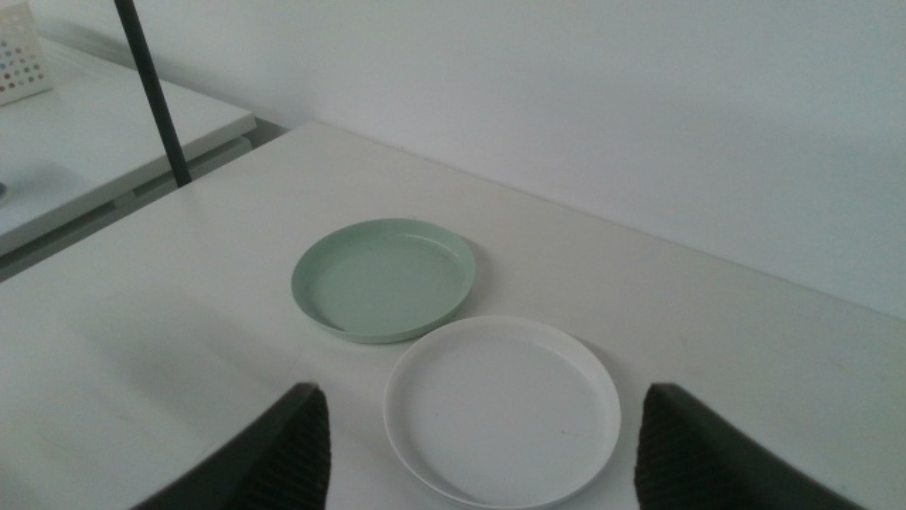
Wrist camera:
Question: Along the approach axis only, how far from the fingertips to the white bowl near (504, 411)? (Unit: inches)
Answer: The white bowl near (504, 411) is 13.5 inches ahead.

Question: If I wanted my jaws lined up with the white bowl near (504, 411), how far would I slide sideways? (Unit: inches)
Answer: 1.4 inches right or so.

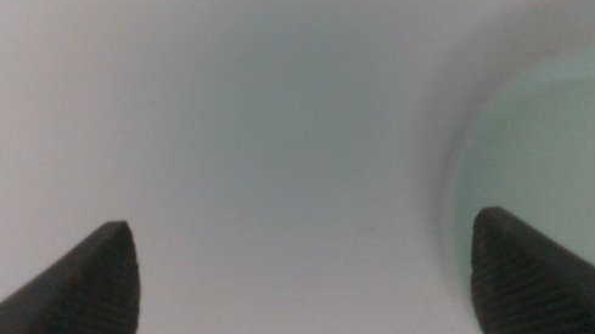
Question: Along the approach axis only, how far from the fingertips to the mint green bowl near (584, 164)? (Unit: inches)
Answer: The mint green bowl near (584, 164) is 6.9 inches ahead.

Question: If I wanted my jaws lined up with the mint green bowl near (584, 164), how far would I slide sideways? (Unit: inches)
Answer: 6.3 inches right or so.

